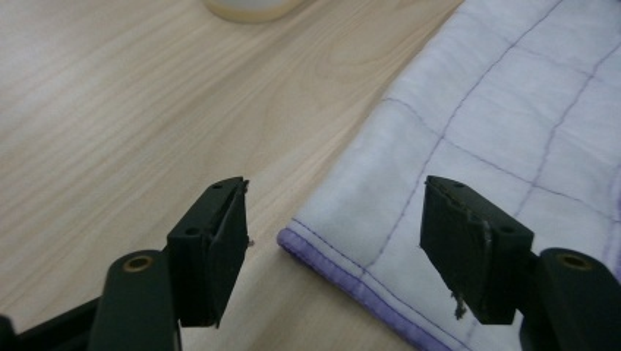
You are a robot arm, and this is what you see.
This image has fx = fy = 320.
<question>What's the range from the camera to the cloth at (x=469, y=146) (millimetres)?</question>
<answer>166 mm.</answer>
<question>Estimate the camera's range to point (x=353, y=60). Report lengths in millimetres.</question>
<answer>190 mm.</answer>
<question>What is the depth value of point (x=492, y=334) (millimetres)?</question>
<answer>126 mm.</answer>
